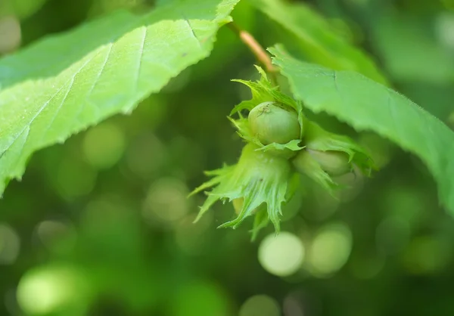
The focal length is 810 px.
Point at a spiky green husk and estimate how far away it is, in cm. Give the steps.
Location: (251, 187)
Edges: (200, 207), (291, 175)
Size in pixels = √((291 − 200)² + (207 − 175)²) = 96 px
Real size ≈ 2.8 cm
Depth = focal length × real size / size in pixels = 810 × 2.8 / 96 = 23.6 cm
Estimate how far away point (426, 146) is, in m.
0.21
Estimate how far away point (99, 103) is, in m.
0.21
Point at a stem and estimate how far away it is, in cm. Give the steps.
Location: (256, 50)
Edges: (232, 22), (276, 82)
Size in pixels = √((276 − 232)² + (82 − 22)²) = 74 px
Real size ≈ 2.5 cm
Depth = focal length × real size / size in pixels = 810 × 2.5 / 74 = 27.4 cm
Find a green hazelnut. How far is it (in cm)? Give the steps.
Location: (274, 123)
Edges: (249, 116), (300, 131)
Size in pixels = √((300 − 249)² + (131 − 116)²) = 53 px
Real size ≈ 1.5 cm
Depth = focal length × real size / size in pixels = 810 × 1.5 / 53 = 22.9 cm
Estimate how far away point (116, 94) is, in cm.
21.0
